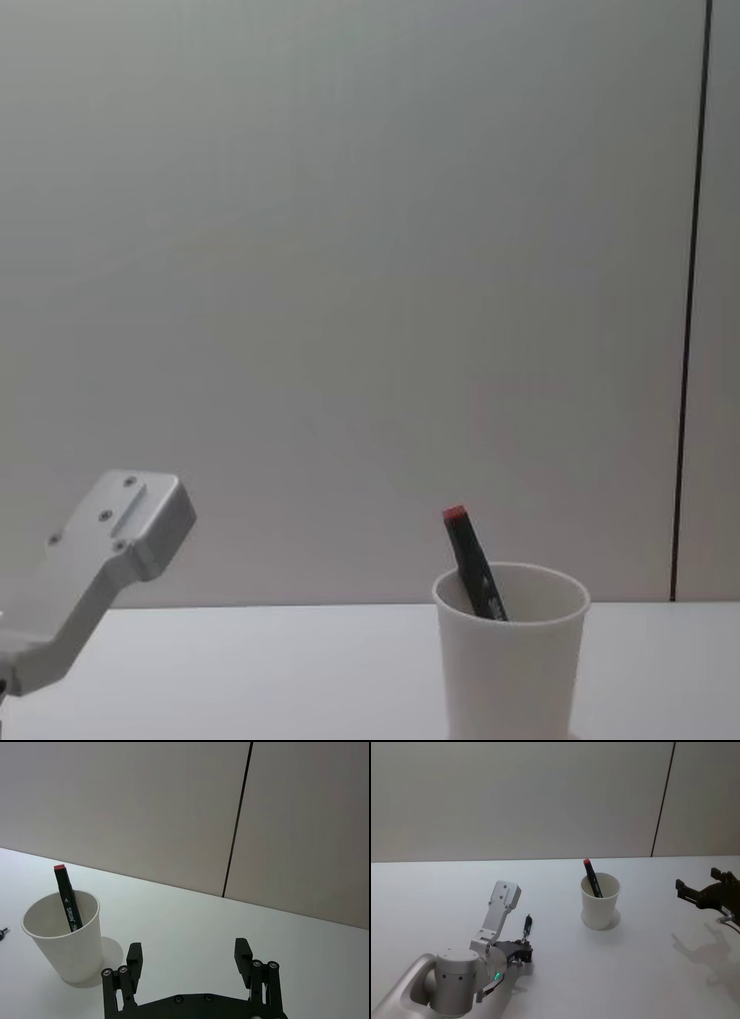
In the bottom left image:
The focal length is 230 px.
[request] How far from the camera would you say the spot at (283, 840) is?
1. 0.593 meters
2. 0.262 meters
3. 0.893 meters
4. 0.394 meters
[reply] 4
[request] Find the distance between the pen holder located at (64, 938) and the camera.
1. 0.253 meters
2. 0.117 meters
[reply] 1
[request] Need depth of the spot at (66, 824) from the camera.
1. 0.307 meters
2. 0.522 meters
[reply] 2
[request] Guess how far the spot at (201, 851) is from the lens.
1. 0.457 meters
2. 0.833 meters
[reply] 1
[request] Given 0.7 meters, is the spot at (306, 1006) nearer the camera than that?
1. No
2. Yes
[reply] 2
